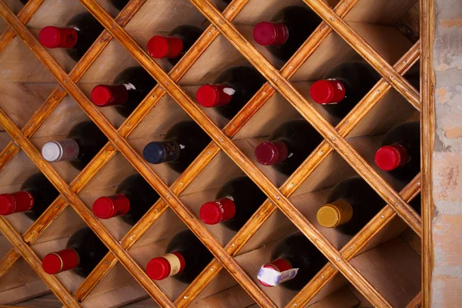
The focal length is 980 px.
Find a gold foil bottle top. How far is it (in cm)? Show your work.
Position in the image: (334, 214)
Endpoints: (317, 220), (352, 208)
Size in pixels = sqrt((352 - 317)**2 + (220 - 208)**2) = 37 px
Actual size ~ 3.5 cm
Depth = focal length * actual size / size in pixels = 980 * 3.5 / 37 = 92.7 cm
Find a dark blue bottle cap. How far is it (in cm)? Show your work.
Position in the image: (161, 152)
Endpoints: (142, 154), (179, 149)
Size in pixels = sqrt((179 - 142)**2 + (154 - 149)**2) = 37 px
Actual size ~ 3.8 cm
Depth = focal length * actual size / size in pixels = 980 * 3.8 / 37 = 100.6 cm
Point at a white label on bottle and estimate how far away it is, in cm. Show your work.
Position in the image: (275, 276)
Endpoints: (256, 276), (296, 274)
Size in pixels = sqrt((296 - 256)**2 + (276 - 274)**2) = 40 px
Actual size ~ 3.8 cm
Depth = focal length * actual size / size in pixels = 980 * 3.8 / 40 = 93.1 cm
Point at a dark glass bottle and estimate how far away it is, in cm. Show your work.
Position in the image: (344, 87)
Endpoints: (319, 103), (373, 69)
Size in pixels = sqrt((373 - 319)**2 + (103 - 69)**2) = 64 px
Actual size ~ 6.5 cm
Depth = focal length * actual size / size in pixels = 980 * 6.5 / 64 = 99.5 cm
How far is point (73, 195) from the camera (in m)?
1.080
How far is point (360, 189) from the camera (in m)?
1.005
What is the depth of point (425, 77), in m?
0.883
